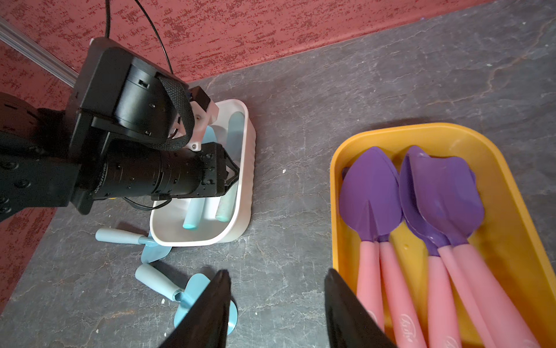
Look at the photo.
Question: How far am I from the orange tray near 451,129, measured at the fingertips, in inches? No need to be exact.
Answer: 10

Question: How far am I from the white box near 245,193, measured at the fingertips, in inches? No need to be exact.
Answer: 8

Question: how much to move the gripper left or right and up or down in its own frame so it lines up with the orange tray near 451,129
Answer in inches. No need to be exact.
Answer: right by 8, up by 1

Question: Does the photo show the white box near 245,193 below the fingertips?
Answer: no

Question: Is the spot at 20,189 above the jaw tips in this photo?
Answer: yes

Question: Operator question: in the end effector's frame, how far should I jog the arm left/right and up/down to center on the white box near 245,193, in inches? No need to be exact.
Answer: left by 2, down by 3

